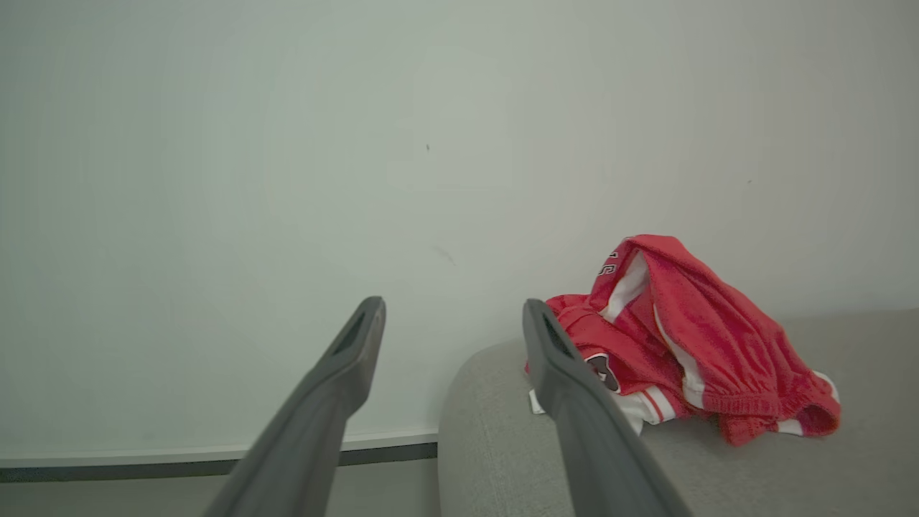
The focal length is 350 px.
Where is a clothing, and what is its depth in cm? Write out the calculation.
Pixel: (687, 350)
Edges: (648, 414), (748, 299)
Span in pixels = √((748 − 648)² + (414 − 299)²) = 152 px
Actual span ≈ 12.3 cm
Distance = focal length × actual span / span in pixels = 350 × 12.3 / 152 = 28.3 cm
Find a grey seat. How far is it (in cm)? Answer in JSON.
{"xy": [815, 480], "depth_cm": 24.3}
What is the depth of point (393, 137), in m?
0.502
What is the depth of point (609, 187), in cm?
56.4
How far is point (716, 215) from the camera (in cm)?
60.4
